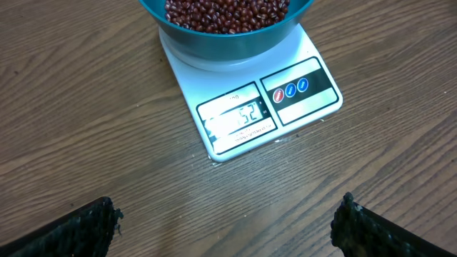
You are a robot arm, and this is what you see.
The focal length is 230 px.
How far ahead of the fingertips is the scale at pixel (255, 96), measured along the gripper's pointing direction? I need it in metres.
0.160

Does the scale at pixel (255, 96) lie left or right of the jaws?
right

